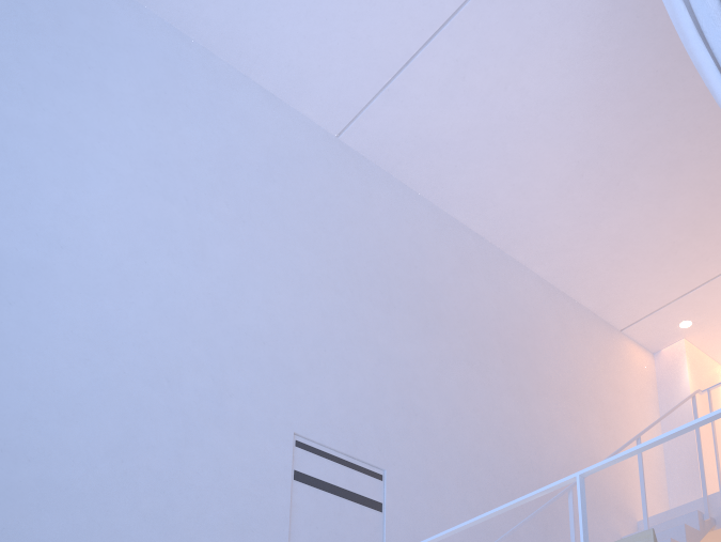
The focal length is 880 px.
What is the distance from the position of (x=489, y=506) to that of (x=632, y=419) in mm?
1267

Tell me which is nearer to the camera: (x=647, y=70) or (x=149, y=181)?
(x=149, y=181)

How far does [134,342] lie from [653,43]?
6.44 feet

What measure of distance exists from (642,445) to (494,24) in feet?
6.41

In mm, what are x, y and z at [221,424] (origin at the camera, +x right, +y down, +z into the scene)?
(-407, 425, 2602)

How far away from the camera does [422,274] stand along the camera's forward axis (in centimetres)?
360

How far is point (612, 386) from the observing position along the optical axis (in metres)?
4.17

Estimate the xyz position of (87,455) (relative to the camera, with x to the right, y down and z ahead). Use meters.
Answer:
(-0.71, 0.45, 2.27)

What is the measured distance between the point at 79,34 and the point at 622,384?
2634 millimetres

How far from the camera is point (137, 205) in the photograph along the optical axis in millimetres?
2832

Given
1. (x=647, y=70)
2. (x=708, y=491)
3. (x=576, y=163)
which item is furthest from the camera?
(x=708, y=491)

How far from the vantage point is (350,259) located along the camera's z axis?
3359 mm

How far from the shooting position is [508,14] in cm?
327

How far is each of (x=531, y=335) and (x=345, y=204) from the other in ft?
3.30

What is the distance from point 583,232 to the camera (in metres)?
3.96

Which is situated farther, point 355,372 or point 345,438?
point 355,372

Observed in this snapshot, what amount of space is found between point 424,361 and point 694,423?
5.98ft

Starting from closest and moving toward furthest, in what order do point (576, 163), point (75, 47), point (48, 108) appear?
point (48, 108) < point (75, 47) < point (576, 163)

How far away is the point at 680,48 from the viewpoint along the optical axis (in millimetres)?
3334

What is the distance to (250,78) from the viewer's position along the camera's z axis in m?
3.47

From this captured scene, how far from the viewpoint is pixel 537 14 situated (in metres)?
3.26

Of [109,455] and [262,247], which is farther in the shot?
[262,247]

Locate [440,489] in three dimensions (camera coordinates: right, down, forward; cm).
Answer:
(28, 73, 307)
